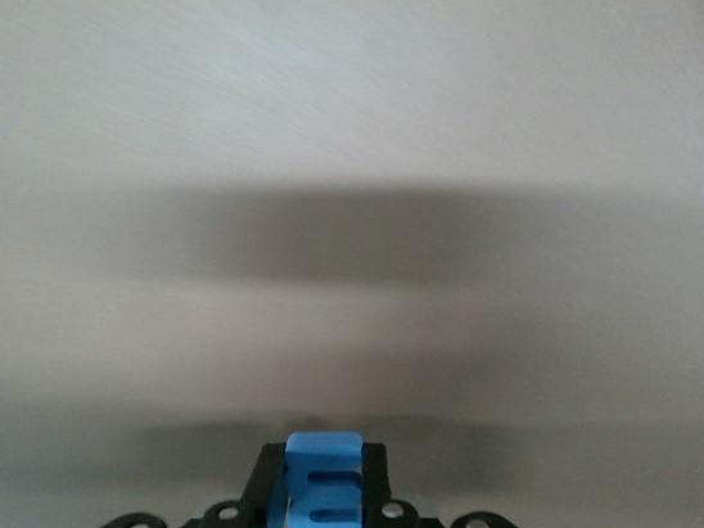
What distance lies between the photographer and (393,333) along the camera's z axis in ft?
0.547

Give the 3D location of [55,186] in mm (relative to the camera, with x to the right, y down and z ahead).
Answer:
(-92, -24, 154)

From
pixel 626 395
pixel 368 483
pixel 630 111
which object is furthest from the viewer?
pixel 626 395

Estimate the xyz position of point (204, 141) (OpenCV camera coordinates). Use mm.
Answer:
(-45, -37, 152)

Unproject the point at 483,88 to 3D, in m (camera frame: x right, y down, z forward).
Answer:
(0.039, -0.052, 0.150)

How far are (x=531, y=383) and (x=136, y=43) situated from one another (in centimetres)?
16.6

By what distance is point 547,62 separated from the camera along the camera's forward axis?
0.489 feet

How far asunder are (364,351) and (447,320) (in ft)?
0.098

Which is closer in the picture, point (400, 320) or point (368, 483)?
point (368, 483)

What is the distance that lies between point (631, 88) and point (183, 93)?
134 millimetres

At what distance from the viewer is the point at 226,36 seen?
14.6 cm

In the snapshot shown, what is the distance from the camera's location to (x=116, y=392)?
0.169 m

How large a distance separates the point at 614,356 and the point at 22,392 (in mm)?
205

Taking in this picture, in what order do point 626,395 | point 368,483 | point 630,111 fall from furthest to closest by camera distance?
point 626,395
point 630,111
point 368,483

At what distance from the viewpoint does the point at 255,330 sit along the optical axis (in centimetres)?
16.6

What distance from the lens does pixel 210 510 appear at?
0.382 feet

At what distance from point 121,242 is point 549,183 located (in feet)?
0.447

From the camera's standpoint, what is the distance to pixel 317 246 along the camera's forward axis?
0.524 feet

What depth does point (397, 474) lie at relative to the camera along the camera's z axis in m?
0.179

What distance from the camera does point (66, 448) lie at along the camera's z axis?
17.4cm

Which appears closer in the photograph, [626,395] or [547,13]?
[547,13]

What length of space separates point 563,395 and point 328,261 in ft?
0.313
